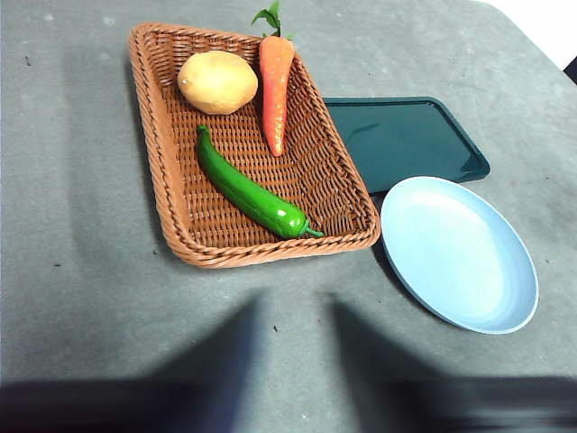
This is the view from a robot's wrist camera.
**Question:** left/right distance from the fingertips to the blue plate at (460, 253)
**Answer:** 19.2 cm right.

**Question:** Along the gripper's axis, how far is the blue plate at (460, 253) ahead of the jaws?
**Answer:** 31.7 cm.

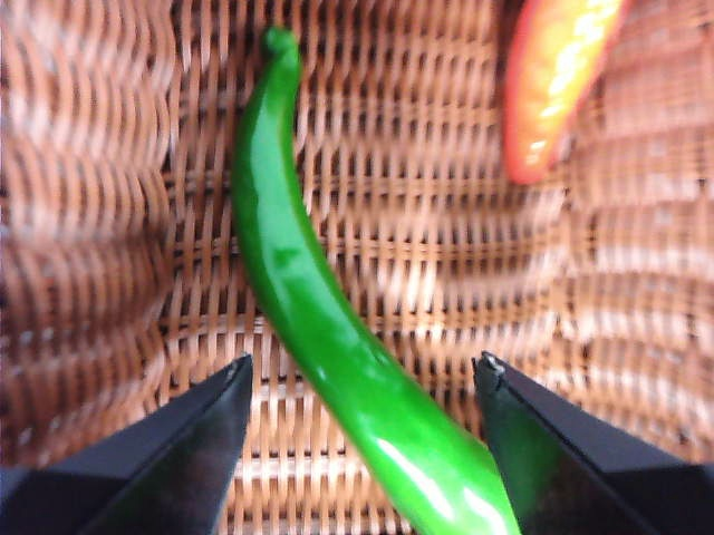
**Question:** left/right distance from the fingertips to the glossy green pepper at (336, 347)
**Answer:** 0.7 cm left.

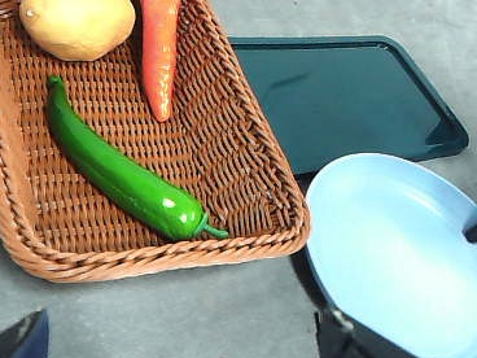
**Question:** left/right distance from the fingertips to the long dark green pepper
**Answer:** 3.8 cm left.

